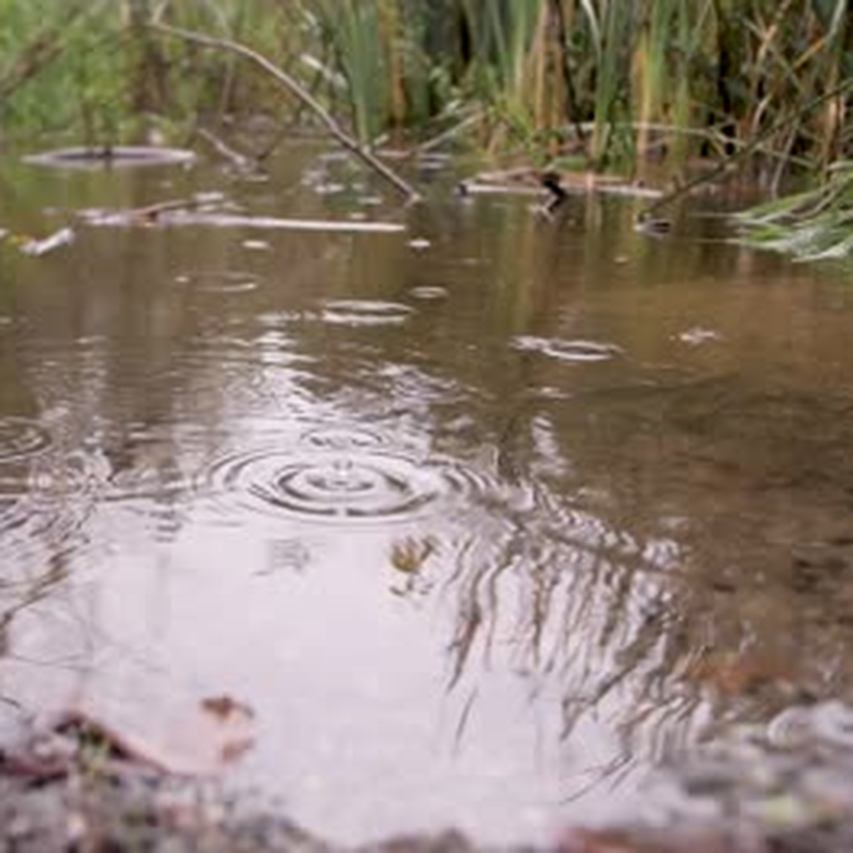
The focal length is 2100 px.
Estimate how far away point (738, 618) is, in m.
1.414
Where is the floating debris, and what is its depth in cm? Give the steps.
Pixel: (276, 224)
Opposite edges: (163, 218), (405, 231)
Apparent size = √((405 − 163)² + (231 − 218)²) = 242 px
Real size ≈ 31.5 cm
Depth = focal length × real size ÷ apparent size = 2100 × 31.5 ÷ 242 = 273.3 cm
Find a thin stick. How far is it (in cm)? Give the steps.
Pixel: (298, 95)
Opposite edges: (153, 24), (418, 195)
Apparent size = √((418 − 153)² + (195 − 24)²) = 315 px
Real size ≈ 42.7 cm
Depth = focal length × real size ÷ apparent size = 2100 × 42.7 ÷ 315 = 284.7 cm
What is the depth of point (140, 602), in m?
1.458
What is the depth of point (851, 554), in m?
1.472
